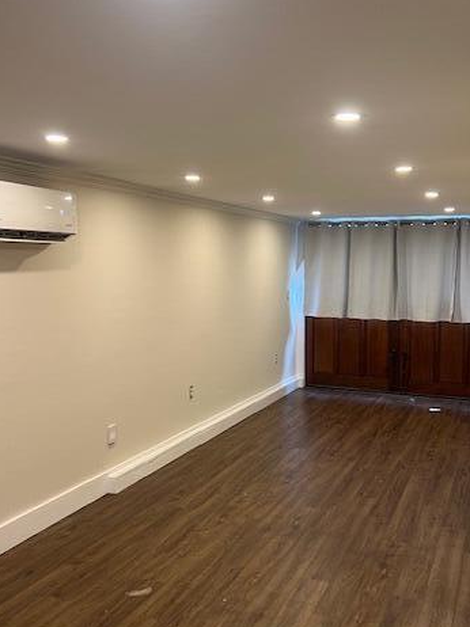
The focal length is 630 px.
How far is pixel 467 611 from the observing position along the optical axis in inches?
122

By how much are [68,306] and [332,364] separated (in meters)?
4.85

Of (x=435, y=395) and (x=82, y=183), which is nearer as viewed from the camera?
(x=82, y=183)

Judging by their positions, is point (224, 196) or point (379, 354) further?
point (379, 354)

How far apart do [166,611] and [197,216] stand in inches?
138

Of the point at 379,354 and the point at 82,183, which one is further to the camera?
the point at 379,354

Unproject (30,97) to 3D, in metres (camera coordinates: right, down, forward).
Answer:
(-0.73, -0.77, 2.26)

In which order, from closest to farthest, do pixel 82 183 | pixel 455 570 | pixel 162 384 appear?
pixel 455 570 → pixel 82 183 → pixel 162 384

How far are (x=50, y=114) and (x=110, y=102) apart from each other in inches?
13.6

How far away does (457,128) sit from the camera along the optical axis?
8.54 ft

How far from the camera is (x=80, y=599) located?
322cm

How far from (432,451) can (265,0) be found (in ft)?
16.5

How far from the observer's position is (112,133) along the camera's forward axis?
2882mm

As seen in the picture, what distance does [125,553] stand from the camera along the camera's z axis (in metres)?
3.71

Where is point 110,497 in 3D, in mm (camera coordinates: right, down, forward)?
(-878, 1302, 4543)

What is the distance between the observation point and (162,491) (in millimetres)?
4668

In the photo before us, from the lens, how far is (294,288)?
26.9 feet

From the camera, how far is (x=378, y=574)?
11.4 ft

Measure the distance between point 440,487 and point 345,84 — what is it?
12.0ft

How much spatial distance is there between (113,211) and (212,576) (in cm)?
255

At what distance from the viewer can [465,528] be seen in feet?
13.3

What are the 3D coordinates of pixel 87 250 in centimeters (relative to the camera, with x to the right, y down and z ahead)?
(-100, -43, 433)

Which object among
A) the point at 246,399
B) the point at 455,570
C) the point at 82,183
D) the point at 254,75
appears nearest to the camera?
the point at 254,75
